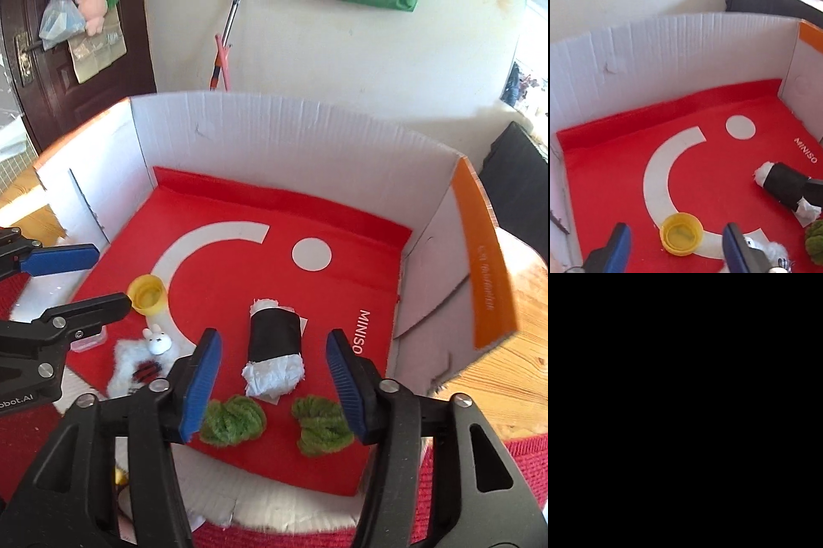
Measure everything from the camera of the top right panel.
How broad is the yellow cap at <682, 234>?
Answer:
1.2 inches.
